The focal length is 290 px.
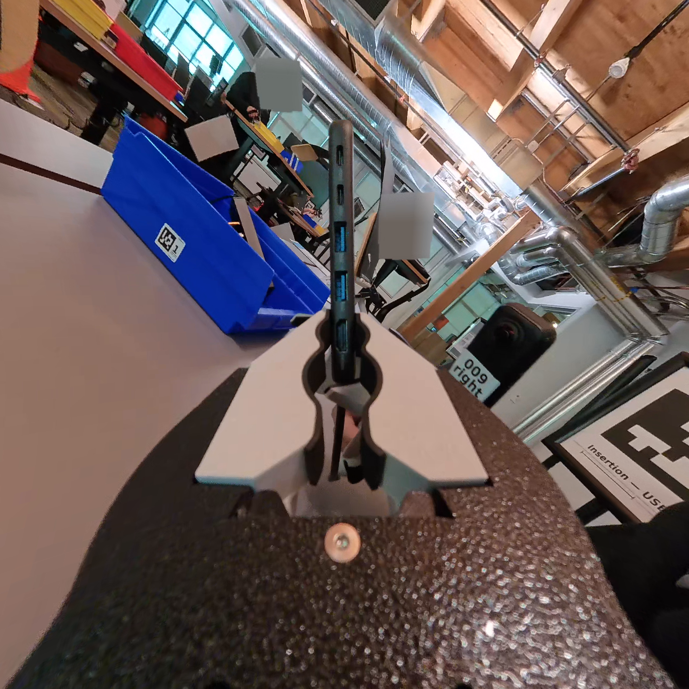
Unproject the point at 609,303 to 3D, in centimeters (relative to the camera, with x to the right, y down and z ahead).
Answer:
(294.7, -45.7, 321.4)

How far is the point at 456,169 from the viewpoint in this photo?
16.382 feet

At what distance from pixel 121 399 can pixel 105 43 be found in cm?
215.8

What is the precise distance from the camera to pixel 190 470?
0.065 metres

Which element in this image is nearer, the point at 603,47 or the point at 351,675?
the point at 351,675

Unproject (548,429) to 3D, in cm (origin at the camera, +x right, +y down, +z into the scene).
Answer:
(241.9, 100.8, 343.4)

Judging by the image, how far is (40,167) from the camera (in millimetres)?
329

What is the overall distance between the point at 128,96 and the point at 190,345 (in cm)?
201.5

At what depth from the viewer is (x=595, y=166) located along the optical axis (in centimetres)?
286.4

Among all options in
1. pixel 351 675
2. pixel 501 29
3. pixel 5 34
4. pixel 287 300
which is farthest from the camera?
pixel 501 29

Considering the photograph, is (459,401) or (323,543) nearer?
(323,543)

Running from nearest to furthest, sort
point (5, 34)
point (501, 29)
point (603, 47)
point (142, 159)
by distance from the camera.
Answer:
point (5, 34) → point (142, 159) → point (603, 47) → point (501, 29)

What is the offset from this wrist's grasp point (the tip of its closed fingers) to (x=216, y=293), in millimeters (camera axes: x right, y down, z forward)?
(-153, -46, 194)

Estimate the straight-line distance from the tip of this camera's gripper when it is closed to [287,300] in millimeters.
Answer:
396

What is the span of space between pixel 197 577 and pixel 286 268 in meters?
0.522

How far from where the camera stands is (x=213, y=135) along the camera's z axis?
2.778 m

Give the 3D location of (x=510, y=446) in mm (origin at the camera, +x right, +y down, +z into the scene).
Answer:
(41, 25, 72)

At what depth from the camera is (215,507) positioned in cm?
5.9

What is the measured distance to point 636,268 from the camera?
3.174 metres

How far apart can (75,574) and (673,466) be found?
75.4cm

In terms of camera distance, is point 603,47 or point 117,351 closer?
point 117,351

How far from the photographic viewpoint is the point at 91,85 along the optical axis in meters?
1.754

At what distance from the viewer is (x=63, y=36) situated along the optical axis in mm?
1201

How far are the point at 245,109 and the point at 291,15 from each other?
3.771 m

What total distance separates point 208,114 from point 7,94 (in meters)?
1.489

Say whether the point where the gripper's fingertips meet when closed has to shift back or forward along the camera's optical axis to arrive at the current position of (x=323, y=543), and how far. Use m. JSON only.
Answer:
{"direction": "back", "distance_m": 0.102}

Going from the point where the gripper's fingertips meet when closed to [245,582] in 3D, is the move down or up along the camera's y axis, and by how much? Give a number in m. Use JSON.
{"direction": "down", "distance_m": 0.052}
